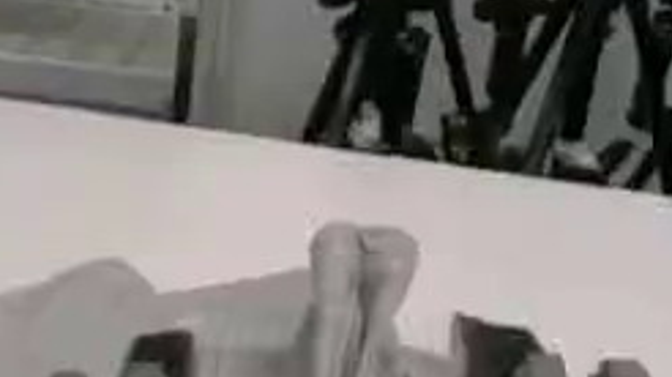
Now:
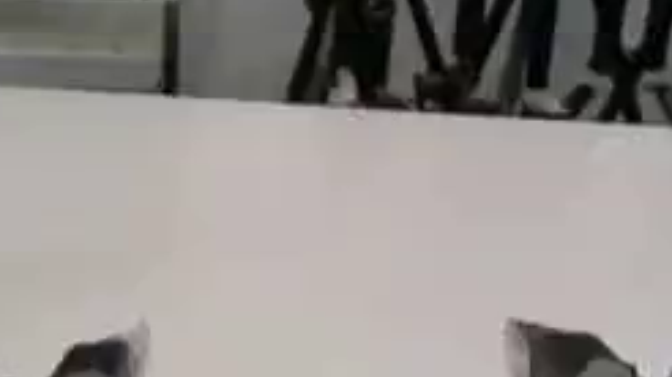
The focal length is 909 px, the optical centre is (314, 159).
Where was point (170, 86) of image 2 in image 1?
[182, 106]
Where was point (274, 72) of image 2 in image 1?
[295, 96]
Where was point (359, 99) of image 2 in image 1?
[382, 138]
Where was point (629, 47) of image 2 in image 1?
out of view
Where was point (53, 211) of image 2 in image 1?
[10, 255]
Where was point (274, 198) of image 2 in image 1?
[272, 258]
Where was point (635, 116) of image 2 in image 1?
out of view
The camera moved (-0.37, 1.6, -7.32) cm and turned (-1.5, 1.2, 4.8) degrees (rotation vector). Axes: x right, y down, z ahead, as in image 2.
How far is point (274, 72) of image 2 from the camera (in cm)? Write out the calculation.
Same point in image 1: (295, 96)
Lens distortion: small
Without the rotation = (295, 96) rotated by (1.5, -1.2, -4.8) degrees = (270, 75)
Shift in x = 270 − 274 = -4 px, too small to triangulate
Depth ≈ 159.2 cm
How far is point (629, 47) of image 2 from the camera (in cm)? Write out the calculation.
Same point in image 1: out of view, so can't triangulate
Depth ≈ 139.9 cm
